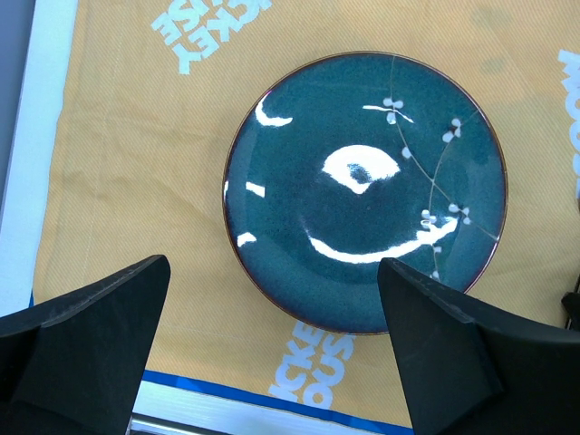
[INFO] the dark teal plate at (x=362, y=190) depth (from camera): 28.6 cm
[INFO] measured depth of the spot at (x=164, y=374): 30.7 cm
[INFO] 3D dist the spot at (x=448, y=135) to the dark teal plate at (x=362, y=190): 7.7 cm
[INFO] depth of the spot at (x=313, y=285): 28.2 cm
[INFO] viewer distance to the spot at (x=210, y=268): 29.9 cm
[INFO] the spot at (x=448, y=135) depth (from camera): 27.1 cm
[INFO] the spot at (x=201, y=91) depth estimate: 29.2 cm
